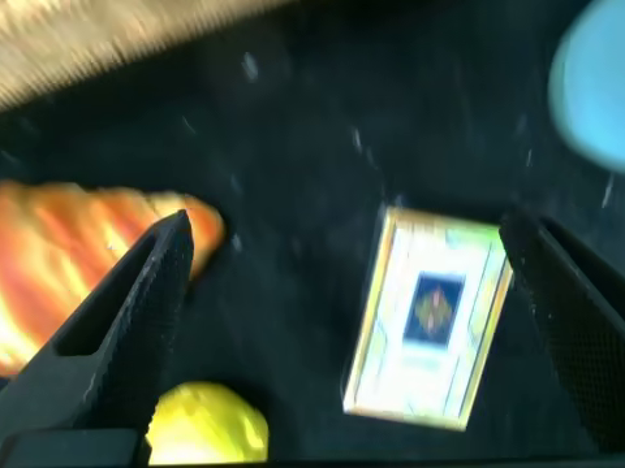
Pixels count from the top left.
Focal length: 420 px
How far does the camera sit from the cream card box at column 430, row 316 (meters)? 0.191
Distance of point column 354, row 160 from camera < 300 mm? Yes
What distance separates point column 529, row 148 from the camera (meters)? 0.196
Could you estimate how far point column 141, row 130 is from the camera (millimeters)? 188
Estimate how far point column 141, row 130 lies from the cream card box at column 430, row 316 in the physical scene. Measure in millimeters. 155
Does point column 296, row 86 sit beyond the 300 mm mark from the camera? No
